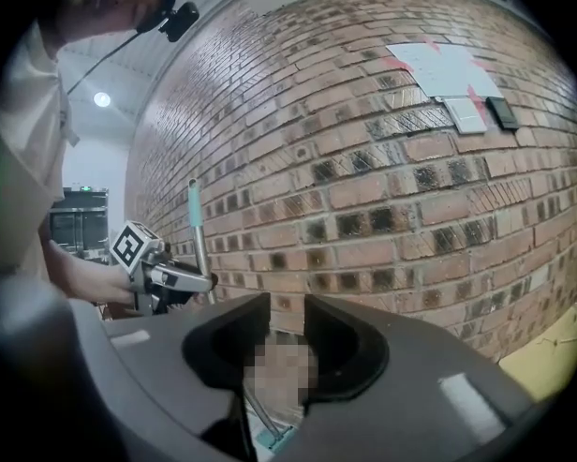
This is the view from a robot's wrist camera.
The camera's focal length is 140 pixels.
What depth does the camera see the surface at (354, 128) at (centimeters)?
24.3 centimeters.

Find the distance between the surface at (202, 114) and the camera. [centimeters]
48.3 centimeters.

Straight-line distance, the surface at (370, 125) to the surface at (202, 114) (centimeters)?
70.9 centimeters.

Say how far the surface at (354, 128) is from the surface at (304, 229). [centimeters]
24.6 centimeters.

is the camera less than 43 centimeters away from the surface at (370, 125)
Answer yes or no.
Yes.

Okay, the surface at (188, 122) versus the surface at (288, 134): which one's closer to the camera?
The surface at (288, 134).

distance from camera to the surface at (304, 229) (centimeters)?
31.4 centimeters.

